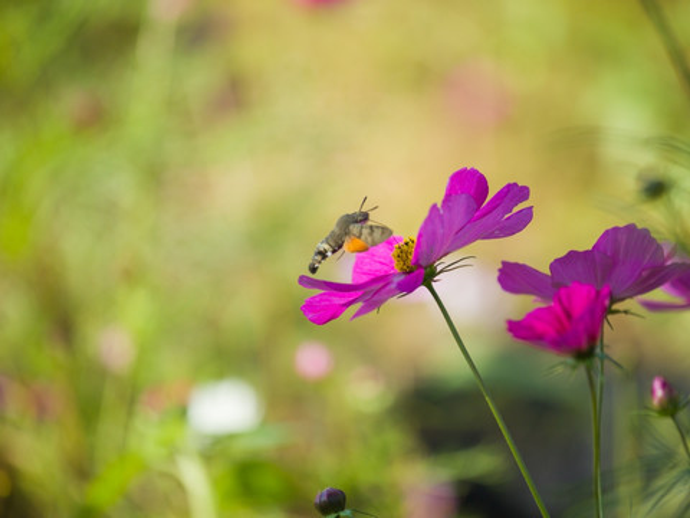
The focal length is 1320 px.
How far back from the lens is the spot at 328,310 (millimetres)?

approx. 379 millimeters

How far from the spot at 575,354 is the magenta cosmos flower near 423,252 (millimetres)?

approx. 51 millimeters

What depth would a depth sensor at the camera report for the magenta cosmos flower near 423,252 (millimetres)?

approx. 373 millimeters

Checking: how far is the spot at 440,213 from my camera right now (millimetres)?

approx. 369 millimeters

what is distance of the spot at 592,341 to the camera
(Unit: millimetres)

approx. 361 millimeters

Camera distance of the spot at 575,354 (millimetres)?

approx. 365 millimeters

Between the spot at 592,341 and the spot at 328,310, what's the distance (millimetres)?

approx. 76 millimeters

